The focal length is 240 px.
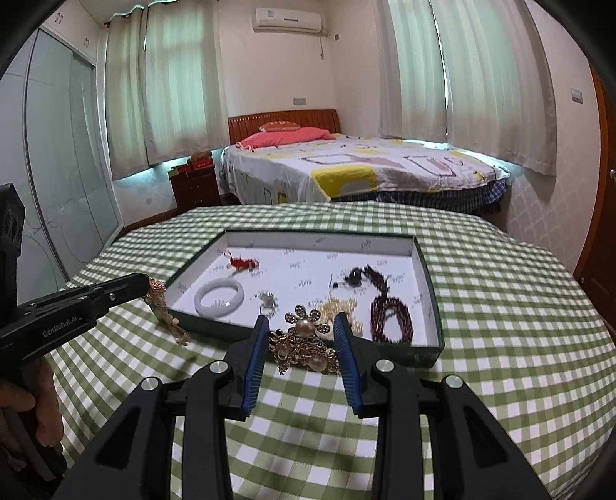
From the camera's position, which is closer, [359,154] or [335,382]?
[335,382]

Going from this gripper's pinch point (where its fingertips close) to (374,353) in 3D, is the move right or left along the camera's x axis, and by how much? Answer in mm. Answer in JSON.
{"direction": "right", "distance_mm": 29}

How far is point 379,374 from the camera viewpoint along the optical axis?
0.238ft

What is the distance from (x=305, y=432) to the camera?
15.2 cm

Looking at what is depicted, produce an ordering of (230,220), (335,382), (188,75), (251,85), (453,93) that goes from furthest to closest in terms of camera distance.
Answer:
(251,85) → (188,75) → (453,93) → (230,220) → (335,382)

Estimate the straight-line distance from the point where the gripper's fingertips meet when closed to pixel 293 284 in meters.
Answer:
0.19

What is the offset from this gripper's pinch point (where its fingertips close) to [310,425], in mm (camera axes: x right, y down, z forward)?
(7, 93, 27)

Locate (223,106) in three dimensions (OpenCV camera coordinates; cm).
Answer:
(-80.8, -164.3, 196.7)

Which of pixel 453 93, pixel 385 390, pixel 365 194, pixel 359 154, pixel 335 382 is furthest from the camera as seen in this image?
pixel 453 93

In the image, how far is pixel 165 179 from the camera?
2.15 metres

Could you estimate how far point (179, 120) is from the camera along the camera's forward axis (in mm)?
1887

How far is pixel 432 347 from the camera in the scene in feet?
0.55

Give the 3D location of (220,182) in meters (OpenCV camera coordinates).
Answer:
(-0.868, -0.883, 2.338)

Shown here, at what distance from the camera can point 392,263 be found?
33.3 cm

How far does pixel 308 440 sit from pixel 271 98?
2964 millimetres

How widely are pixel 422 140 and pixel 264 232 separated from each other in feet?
6.06

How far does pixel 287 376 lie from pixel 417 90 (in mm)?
2120

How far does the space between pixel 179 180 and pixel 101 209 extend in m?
0.91

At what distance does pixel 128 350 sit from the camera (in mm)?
226

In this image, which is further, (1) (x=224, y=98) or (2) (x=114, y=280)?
(1) (x=224, y=98)

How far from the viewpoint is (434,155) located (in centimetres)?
105.6

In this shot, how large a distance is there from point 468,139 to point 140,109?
9.523 ft

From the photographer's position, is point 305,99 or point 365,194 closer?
point 365,194

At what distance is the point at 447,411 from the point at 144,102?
275.2cm

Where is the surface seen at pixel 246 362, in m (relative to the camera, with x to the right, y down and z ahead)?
(-0.020, 0.037, 0.083)

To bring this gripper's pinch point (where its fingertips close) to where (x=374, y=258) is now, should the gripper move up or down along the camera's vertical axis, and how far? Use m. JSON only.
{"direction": "up", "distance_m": 0.045}

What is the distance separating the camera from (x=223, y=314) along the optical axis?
27.3 centimetres
